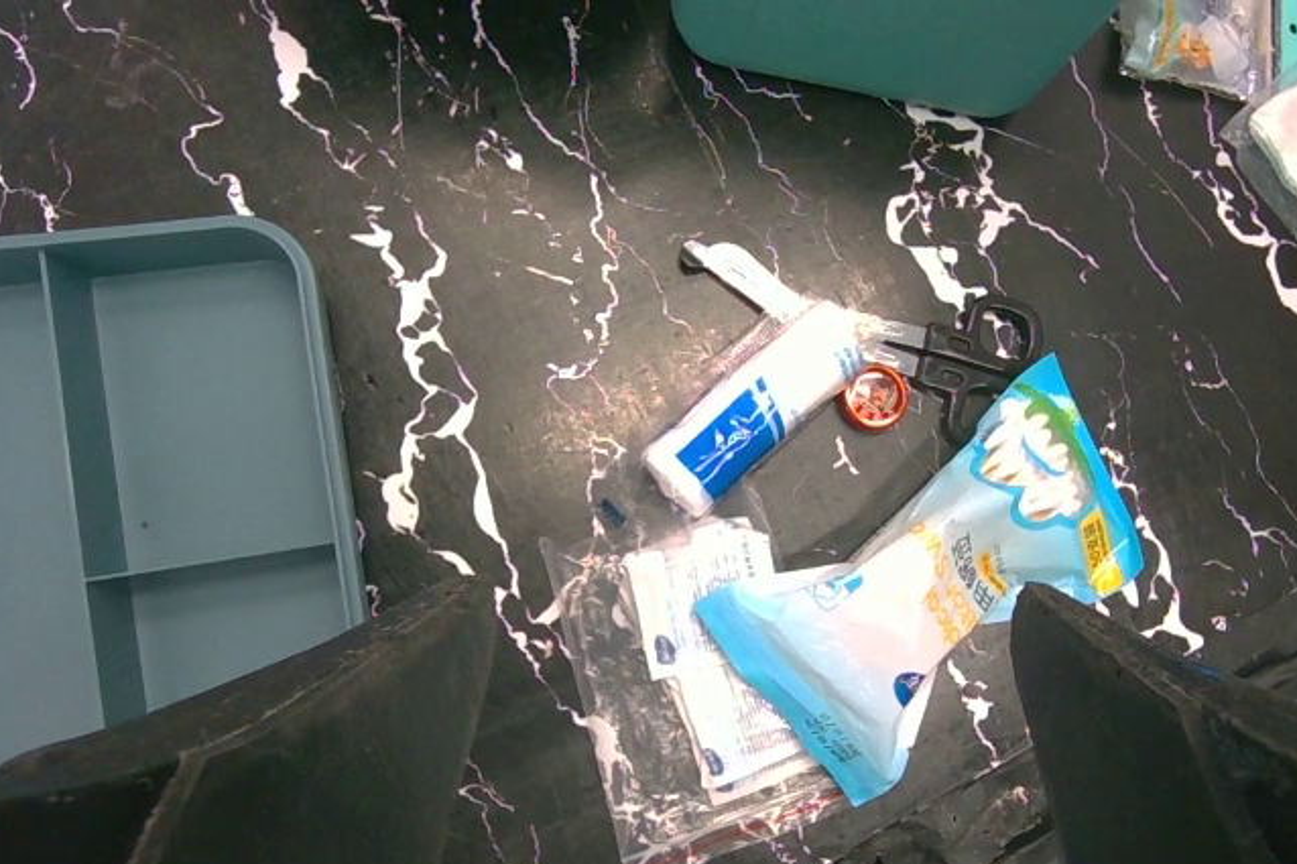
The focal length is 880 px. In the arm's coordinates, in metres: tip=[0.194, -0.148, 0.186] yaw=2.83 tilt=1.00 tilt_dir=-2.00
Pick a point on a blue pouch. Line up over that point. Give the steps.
Blue pouch: at (834, 635)
Spot straight below the gripper: (673, 596)
Offset right in the picture: about 0.050 m
Offset up in the picture: about -0.012 m
Picture right, in the arm's axes = (cos(yaw), sin(yaw)) = (cos(2.83), sin(2.83)) = (-0.952, 0.307)
Picture up, in the arm's axes = (-sin(yaw), cos(yaw)) = (-0.307, -0.952)
Move = offset right * picture right + offset up * picture up = 0.050 * (-0.952, 0.307) + (-0.012) * (-0.307, -0.952) = (-0.044, 0.027) m
New position = tip + move = (0.194, -0.148) + (-0.044, 0.027) = (0.150, -0.121) m
Distance to move = sqrt((-0.044)^2 + 0.027^2) = 0.052 m
Lined up before the move (within 0.02 m)? 0.052 >= 0.02, so no
